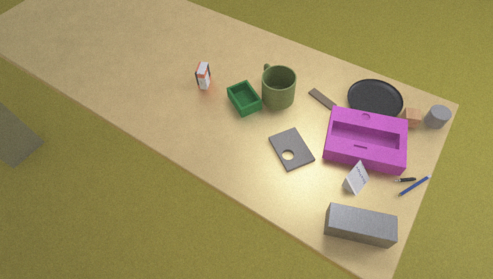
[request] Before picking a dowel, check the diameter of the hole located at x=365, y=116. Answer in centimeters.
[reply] approximately 2.1 cm
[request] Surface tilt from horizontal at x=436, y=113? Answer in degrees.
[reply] approximately 1 degree
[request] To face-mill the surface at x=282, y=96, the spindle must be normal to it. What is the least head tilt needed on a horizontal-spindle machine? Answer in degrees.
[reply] approximately 0 degrees
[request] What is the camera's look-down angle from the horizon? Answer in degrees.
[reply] approximately 57 degrees
